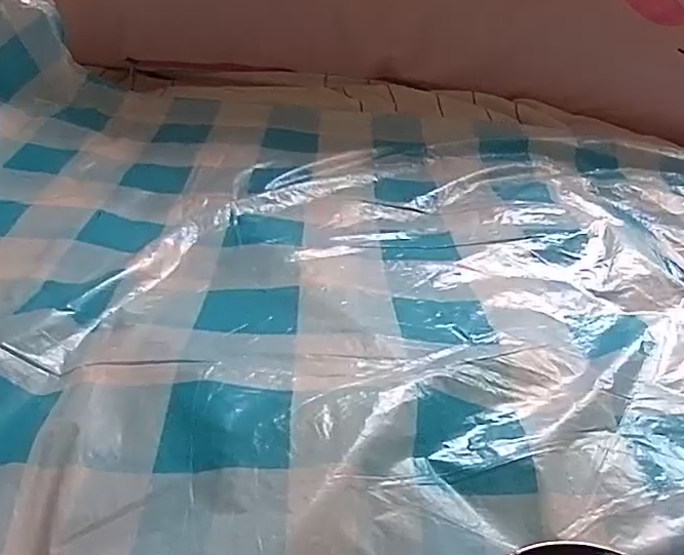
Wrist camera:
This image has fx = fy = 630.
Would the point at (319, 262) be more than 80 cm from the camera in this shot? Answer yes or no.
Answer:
No.
